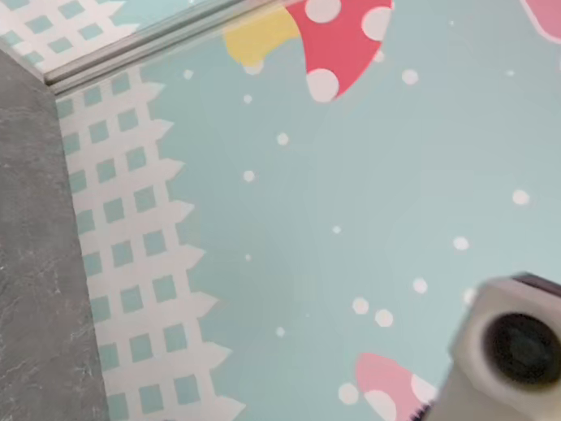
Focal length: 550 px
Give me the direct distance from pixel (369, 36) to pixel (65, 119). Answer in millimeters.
459 mm

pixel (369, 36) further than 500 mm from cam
Yes

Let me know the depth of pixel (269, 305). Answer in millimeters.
712 mm

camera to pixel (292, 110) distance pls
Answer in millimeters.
752 mm

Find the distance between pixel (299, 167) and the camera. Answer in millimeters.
738 mm

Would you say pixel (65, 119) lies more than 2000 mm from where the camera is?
No

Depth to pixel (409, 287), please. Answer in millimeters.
696 mm

